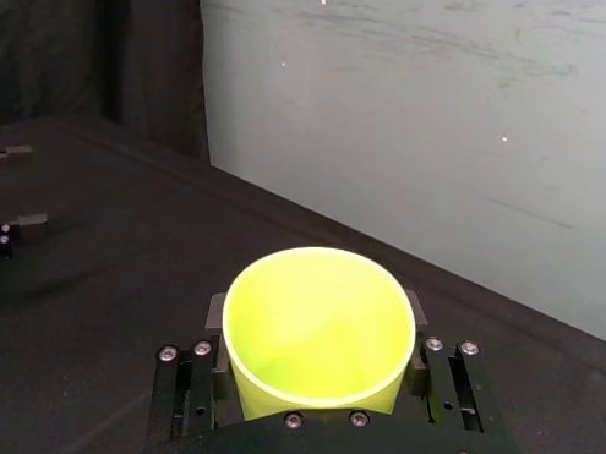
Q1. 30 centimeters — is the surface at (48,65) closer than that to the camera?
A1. No.

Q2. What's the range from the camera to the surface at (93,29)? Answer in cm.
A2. 75.2 centimeters.

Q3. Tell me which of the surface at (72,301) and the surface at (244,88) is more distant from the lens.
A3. The surface at (244,88).

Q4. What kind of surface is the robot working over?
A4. It is working over a dark, black surface that looks covered in cloth.

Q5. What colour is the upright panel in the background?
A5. Light grey

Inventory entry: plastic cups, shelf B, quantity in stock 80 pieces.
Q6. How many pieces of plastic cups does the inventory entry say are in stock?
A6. 80 pieces

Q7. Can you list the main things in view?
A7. A cup, a black gripper, a dark cloth-like surface, a black curtain and a grey panel

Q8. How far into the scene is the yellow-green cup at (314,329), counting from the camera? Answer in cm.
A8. 19.1 centimeters.

